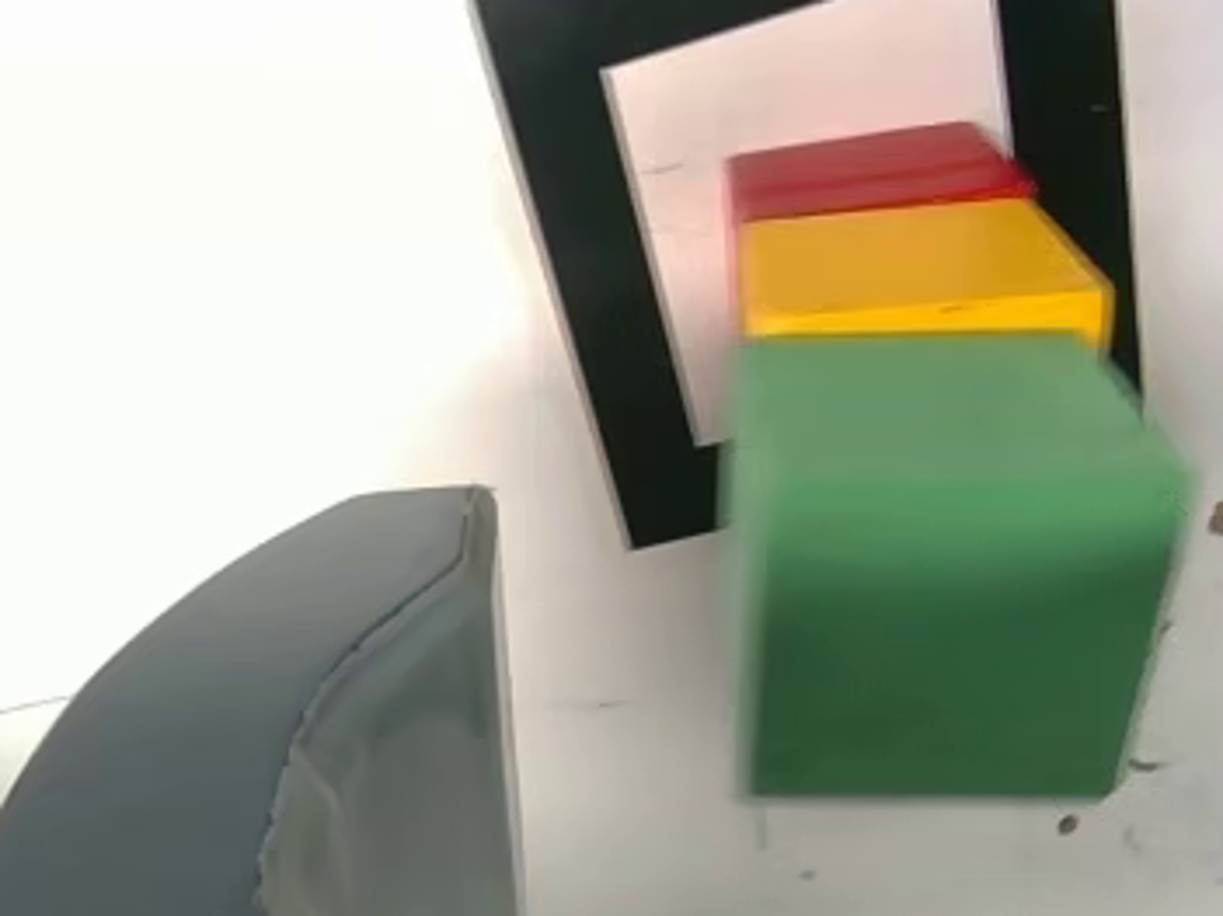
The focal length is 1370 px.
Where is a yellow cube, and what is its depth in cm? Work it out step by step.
Pixel: (963, 269)
Edge pixels: (739, 262), (1097, 276)
Apparent size = √((1097 - 739)² + (276 - 262)²) = 358 px
Actual size ≈ 4.4 cm
Depth = focal length · actual size / apparent size = 1370 · 4.4 / 358 = 16.8 cm
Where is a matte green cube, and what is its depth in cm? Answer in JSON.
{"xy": [956, 506], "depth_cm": 13.1}
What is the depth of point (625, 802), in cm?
30.3
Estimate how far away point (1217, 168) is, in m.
0.223
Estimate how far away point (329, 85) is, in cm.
22.7
